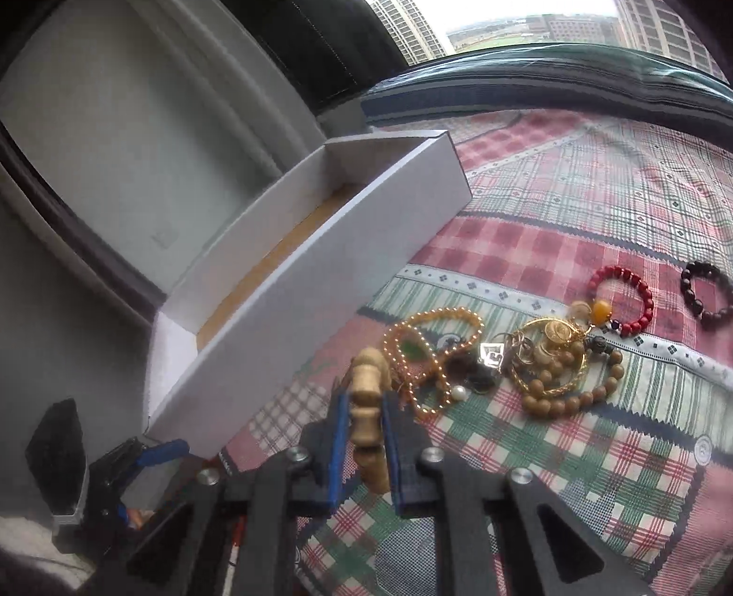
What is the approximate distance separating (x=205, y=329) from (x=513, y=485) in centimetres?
57.2

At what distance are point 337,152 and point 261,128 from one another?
1.716 feet

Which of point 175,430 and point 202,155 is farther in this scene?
point 202,155

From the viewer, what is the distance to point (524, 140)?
37.3 cm

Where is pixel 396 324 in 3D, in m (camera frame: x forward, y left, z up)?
(0.275, -0.028, -0.025)

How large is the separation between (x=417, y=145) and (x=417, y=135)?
15mm

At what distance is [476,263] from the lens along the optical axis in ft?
0.910

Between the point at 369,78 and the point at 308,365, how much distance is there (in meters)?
0.892

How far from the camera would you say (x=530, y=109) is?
388 mm

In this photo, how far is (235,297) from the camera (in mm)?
507

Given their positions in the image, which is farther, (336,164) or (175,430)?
(336,164)

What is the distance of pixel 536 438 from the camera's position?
158 millimetres

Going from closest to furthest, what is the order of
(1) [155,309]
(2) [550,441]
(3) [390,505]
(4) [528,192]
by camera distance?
1. (2) [550,441]
2. (3) [390,505]
3. (4) [528,192]
4. (1) [155,309]

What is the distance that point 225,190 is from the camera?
99.7cm

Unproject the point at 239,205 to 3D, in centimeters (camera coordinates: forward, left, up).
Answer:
(105.3, 51.0, 38.2)

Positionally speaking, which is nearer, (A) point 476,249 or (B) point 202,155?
(A) point 476,249

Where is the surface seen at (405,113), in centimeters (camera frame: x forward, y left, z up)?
(62.4, -9.9, 46.9)

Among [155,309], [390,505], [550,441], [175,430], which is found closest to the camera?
[550,441]

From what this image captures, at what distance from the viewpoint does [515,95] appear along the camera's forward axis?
407 millimetres

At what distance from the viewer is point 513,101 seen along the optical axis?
1.383ft

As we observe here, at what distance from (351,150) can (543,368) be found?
43.7 centimetres

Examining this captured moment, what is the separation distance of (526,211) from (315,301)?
0.837 ft

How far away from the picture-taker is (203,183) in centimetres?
92.6
